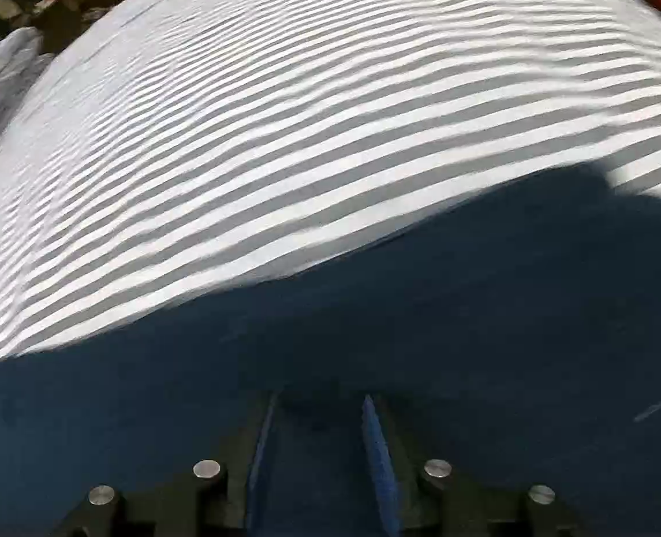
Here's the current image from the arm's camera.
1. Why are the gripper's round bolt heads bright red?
They aren't red; they're silver.
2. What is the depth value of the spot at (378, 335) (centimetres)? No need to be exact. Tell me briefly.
It's about 14 centimetres away.
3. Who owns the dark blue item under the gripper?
The photo can't tell us that.
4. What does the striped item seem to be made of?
Fabric
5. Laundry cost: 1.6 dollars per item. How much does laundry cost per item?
Laundry costs 1.6 dollars per item.
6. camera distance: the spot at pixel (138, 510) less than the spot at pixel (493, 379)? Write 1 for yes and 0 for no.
1
